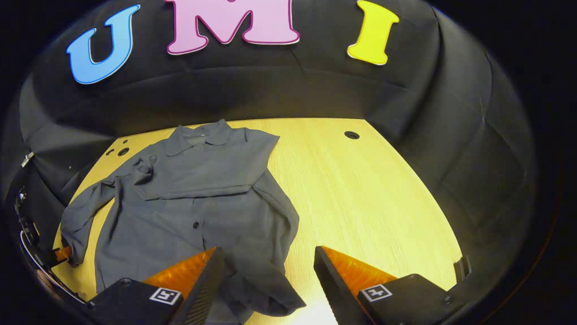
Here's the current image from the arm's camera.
Along the viewing direction, how far away is point (190, 184) in cm? -> 35.6 cm.
In this photo, does point (365, 250) lie less than 36 cm from the point the shot was taken from? Return a boolean. -> True
What's the z-distance of point (339, 193) from the camera in cm? -> 38.9 cm.
Depth order question: does point (331, 136) come after point (184, 297) going away from the camera? Return a boolean. -> True
